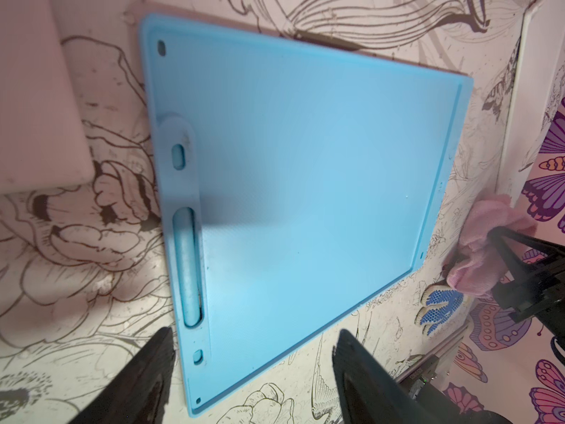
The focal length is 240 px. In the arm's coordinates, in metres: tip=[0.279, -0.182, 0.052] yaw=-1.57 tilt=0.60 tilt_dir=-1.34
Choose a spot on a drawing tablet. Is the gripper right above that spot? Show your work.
Drawing tablet: pixel (305, 139)
Spot straight below the gripper: (213, 285)
Gap right in the picture ~ 0.058 m
Gap up in the picture ~ 0.069 m
Picture right, in the arm's axes = (cos(yaw), sin(yaw)) = (cos(-1.57), sin(-1.57)) = (0.001, -1.000)
Picture up, in the arm's axes = (-sin(yaw), cos(yaw)) = (1.000, 0.001)
Move = gap right * picture right + gap up * picture up = 0.058 * (0.001, -1.000) + 0.069 * (1.000, 0.001) = (0.069, -0.058) m
New position = tip + move = (0.279, -0.182) + (0.069, -0.058) = (0.348, -0.240) m
Length of the move = sqrt(0.069**2 + (-0.058)**2) = 0.090 m
Lined up (within 0.02 m)? 0.090 >= 0.02, so no
